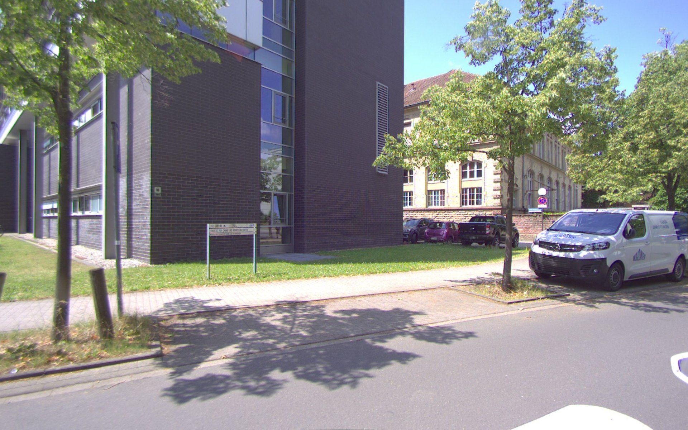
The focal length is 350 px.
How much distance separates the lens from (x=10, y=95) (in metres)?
5.38

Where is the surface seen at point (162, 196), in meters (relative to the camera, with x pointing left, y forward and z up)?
(5.62, 10.75, 0.63)

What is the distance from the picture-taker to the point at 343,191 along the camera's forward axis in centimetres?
1691

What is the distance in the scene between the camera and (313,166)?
15.4 meters

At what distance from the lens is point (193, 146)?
37.7 ft

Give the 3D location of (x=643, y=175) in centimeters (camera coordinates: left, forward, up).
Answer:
(-876, 1042, 121)

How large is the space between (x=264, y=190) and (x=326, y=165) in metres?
3.30

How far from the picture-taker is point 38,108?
5.36 metres

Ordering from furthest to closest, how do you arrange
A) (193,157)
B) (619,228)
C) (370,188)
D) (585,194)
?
(585,194), (370,188), (193,157), (619,228)

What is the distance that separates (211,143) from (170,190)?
2.09 meters

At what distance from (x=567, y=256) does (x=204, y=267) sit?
9028 mm

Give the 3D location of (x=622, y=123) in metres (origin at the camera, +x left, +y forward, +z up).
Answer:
(-8.49, 10.86, 2.79)

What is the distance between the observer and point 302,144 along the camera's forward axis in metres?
15.0

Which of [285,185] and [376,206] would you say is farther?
[376,206]

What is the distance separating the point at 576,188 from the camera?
59.3 m

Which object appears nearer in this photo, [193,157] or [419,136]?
[419,136]

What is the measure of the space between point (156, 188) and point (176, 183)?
2.00 feet

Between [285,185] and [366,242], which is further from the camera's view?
[366,242]

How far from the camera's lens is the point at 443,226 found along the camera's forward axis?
2080 cm

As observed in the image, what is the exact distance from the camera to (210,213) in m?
11.9

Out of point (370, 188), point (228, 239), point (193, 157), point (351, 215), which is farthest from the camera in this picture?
point (370, 188)

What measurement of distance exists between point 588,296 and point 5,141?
38917 mm

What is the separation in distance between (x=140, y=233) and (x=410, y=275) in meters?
8.22
